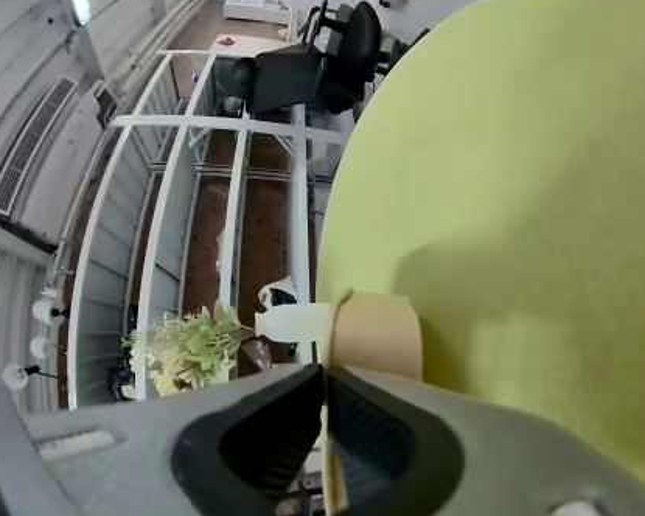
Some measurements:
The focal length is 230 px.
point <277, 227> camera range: 7.2 ft
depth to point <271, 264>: 6.8 ft
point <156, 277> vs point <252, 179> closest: Point <156, 277>
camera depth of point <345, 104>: 4.4 ft
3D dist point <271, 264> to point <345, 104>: 4.6 ft
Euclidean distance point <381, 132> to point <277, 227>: 6.6 ft
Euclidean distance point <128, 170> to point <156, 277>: 3.2 ft
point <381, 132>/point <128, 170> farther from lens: Point <128, 170>
